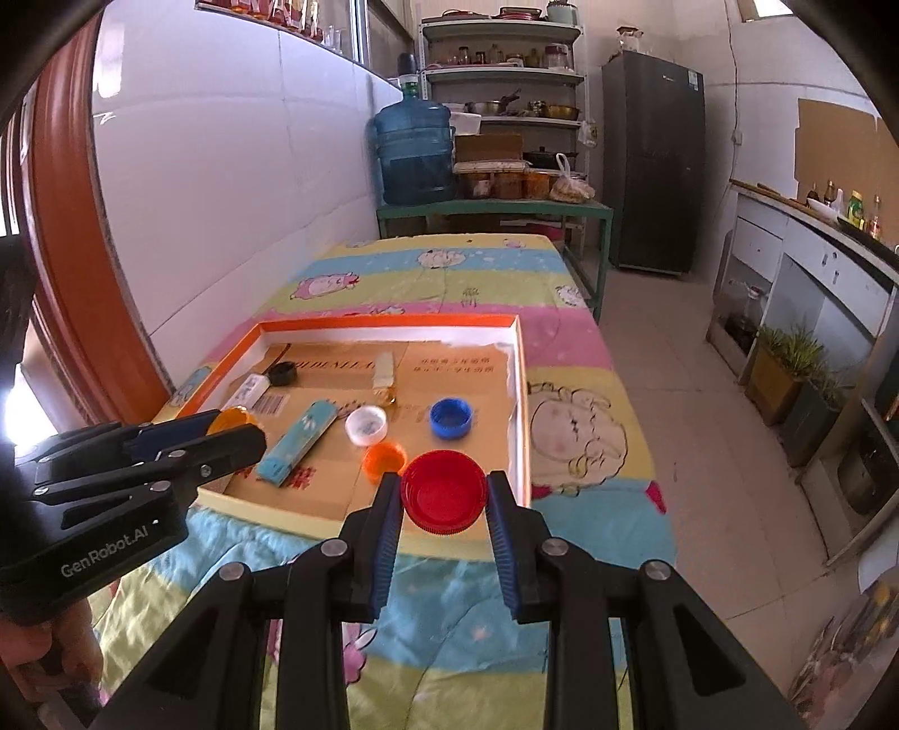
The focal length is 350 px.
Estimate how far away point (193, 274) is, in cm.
35.5
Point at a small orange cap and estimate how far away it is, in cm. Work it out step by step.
Pixel: (384, 458)
Edges: (363, 471), (404, 449)
Span in the image = sqrt((404 - 363)^2 + (471 - 449)^2) = 47 px
Actual span ≈ 3.2 cm
Distance from the camera = focal length * actual span / span in the image = 350 * 3.2 / 47 = 23.8 cm
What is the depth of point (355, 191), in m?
0.87
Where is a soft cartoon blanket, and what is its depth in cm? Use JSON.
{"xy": [450, 270], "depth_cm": 52.7}
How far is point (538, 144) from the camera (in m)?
1.80
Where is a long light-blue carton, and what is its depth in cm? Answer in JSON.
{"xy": [298, 441], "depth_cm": 24.1}
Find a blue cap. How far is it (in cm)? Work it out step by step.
Pixel: (451, 417)
Edges: (428, 419), (472, 419)
Span in the image = 472 - 428 = 44 px
Actual span ≈ 3.2 cm
Distance from the camera = focal length * actual span / span in the image = 350 * 3.2 / 44 = 25.5 cm
